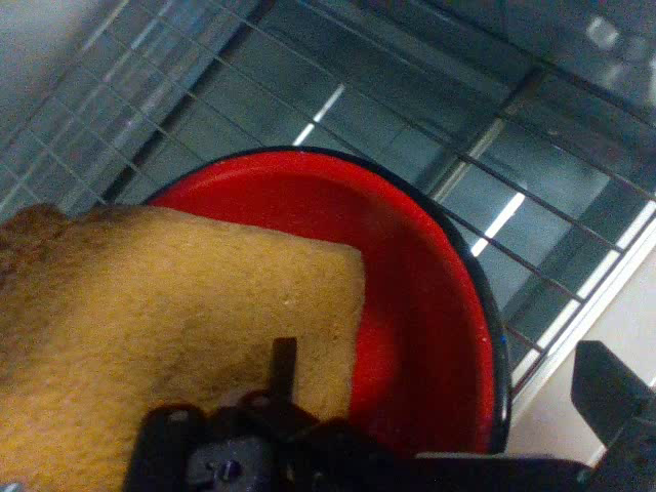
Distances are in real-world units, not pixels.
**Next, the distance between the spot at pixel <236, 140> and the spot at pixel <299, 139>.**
46 mm

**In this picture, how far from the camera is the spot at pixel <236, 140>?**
404 mm

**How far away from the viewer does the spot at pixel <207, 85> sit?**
423 mm

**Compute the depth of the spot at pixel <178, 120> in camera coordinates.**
422 mm

